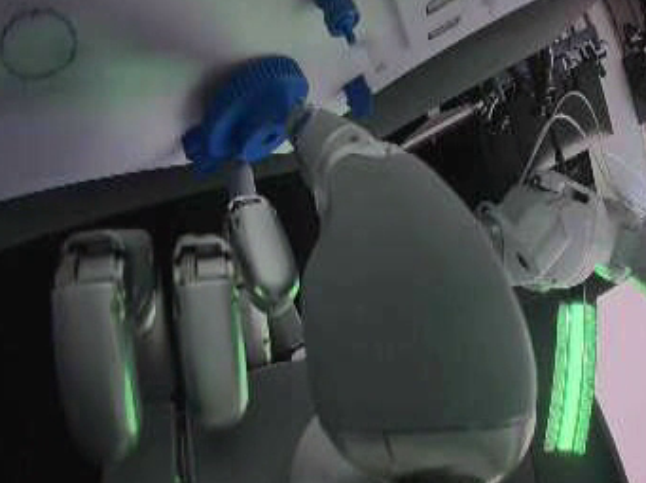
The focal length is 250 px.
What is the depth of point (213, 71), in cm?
10.2
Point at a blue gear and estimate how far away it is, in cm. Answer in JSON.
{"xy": [245, 120], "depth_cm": 12.4}
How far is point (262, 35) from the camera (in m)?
0.096
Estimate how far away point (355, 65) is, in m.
0.165
